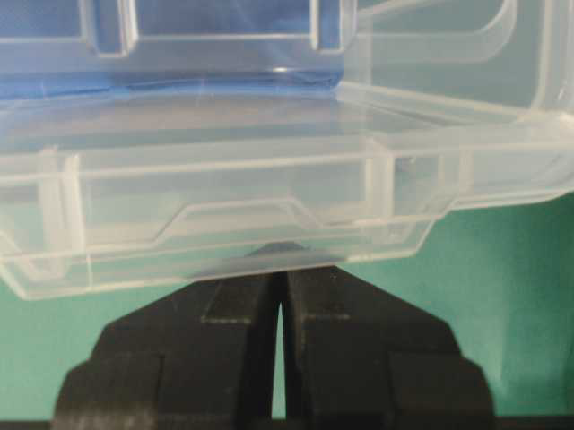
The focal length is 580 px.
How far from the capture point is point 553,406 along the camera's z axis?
0.370m

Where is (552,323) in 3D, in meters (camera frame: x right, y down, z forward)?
(0.164, 0.061, 0.354)

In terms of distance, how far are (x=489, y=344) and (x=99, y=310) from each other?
0.225 metres

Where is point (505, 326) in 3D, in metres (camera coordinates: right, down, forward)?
(0.132, 0.062, 0.347)

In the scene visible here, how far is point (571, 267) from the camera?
0.346 meters

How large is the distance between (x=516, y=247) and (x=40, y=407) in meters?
0.272

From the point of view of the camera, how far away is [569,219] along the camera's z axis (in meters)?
0.338

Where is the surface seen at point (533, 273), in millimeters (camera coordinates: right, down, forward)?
(147, 30, 342)

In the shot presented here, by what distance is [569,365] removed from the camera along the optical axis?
1.192 feet

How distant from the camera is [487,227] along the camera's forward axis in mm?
329

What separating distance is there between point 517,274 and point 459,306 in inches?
1.53

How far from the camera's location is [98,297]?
0.288 m

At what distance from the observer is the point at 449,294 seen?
33.4 centimetres

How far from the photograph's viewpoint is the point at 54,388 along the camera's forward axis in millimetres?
292

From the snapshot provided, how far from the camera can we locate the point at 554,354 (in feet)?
1.180
